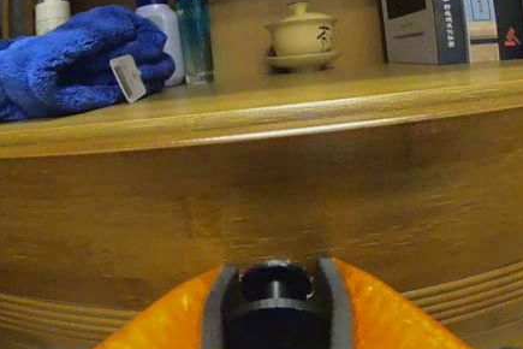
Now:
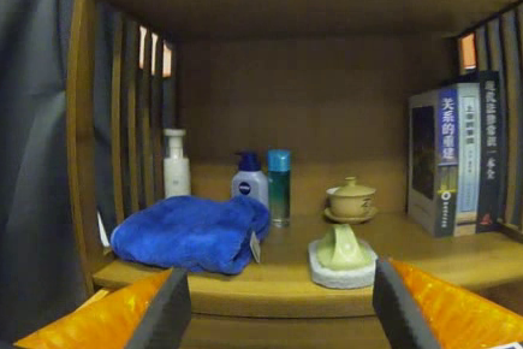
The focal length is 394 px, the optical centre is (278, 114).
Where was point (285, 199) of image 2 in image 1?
[205, 41]
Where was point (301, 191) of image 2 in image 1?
[231, 38]
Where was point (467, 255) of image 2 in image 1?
[508, 67]
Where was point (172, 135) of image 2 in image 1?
out of view
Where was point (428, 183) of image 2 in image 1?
out of view
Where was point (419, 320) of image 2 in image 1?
on the gripper
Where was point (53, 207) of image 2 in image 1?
out of view
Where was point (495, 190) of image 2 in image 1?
out of view
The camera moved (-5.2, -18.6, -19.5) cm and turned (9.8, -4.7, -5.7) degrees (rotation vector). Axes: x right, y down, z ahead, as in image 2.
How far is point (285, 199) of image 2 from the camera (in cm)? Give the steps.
Same point in image 1: (205, 41)
Lens distortion: too large to triangulate
Estimated depth ≈ 64.4 cm
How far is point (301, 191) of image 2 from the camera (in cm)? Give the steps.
Same point in image 1: (231, 38)
Lens distortion: too large to triangulate
Estimated depth ≈ 72.3 cm
